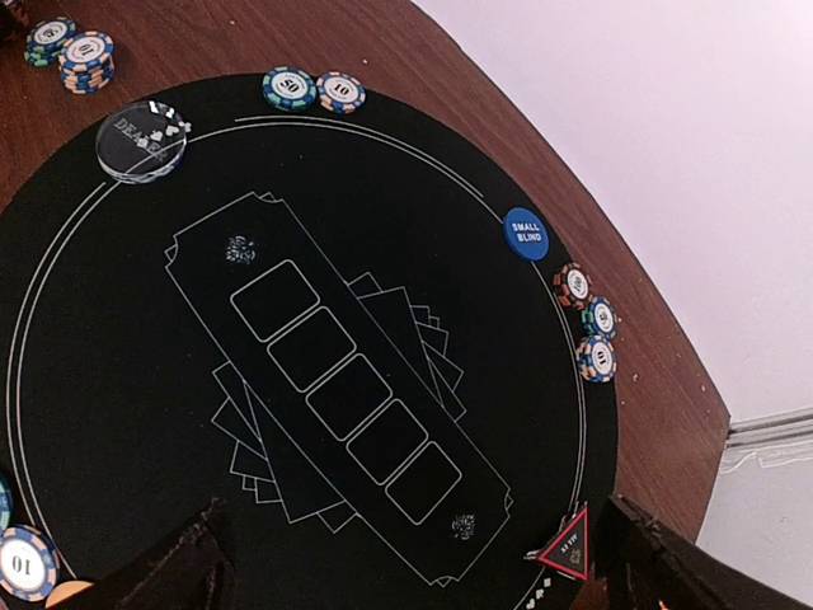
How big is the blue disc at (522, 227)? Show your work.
Real span ≈ 4.9 cm
Endpoints: (513, 208), (538, 259)
Span in the image = √((538 - 513)² + (259 - 208)²) = 57 px
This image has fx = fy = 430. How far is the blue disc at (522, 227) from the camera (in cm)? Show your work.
Depth = focal length × real span / span in the image = 430 × 4.9 / 57 = 37.0 cm
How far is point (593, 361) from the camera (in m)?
0.33
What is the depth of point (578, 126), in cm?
40.5
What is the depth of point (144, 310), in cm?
20.3
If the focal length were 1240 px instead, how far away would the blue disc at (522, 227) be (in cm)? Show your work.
Depth = focal length × real span / span in the image = 1240 × 4.9 / 57 = 106.6 cm
